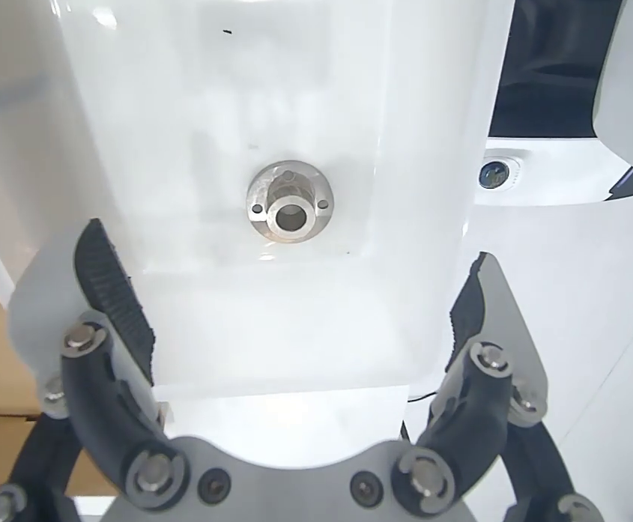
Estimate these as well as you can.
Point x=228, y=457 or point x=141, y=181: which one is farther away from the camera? Point x=141, y=181
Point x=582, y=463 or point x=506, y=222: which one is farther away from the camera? Point x=582, y=463
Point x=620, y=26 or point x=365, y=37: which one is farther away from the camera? Point x=620, y=26
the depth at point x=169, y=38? Approximately 0.171 metres
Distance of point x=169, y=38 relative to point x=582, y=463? Approximately 3.009 metres
